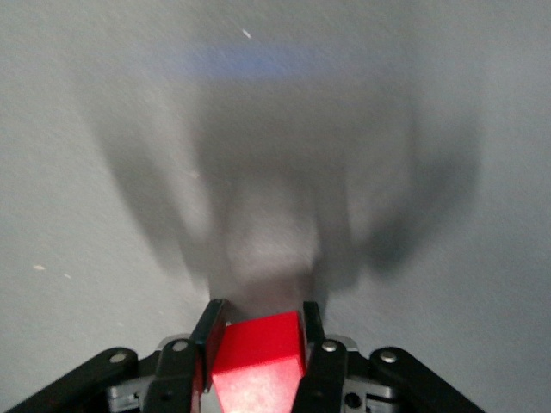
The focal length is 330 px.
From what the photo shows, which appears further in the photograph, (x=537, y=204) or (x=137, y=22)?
(x=537, y=204)

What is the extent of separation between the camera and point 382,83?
0.370 ft

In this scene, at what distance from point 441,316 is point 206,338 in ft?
0.35

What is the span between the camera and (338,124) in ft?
0.39

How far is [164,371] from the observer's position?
0.326 ft

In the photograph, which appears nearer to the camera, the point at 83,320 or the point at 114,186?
the point at 114,186

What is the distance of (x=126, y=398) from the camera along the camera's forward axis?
104 mm

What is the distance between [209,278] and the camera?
14.9cm

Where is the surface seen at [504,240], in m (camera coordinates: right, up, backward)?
(0.095, -0.014, -0.138)

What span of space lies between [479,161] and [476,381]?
0.12 m

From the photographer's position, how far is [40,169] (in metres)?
0.13

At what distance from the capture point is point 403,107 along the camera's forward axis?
0.12 meters

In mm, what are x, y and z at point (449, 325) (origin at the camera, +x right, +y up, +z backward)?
(82, -56, -157)

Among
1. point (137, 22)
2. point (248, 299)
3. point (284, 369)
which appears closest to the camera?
point (137, 22)

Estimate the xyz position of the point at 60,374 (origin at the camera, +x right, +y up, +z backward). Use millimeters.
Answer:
(-116, -89, -177)

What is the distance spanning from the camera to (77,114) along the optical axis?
4.73 inches

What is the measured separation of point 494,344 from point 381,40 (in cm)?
15.2

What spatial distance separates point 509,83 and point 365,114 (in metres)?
0.05

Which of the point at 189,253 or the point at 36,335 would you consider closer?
the point at 189,253

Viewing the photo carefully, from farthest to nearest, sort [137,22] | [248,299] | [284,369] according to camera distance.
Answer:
[248,299] > [284,369] > [137,22]

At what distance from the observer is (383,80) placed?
4.42 inches

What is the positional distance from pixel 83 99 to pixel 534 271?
0.637 ft

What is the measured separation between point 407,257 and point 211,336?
88mm
